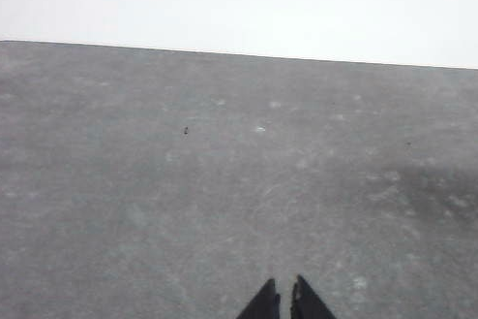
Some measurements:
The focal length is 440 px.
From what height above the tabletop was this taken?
The lens's height over the tabletop is 0.207 metres.
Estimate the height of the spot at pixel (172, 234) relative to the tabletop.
Measured up from the tabletop, the spot at pixel (172, 234) is at 0.000 metres.
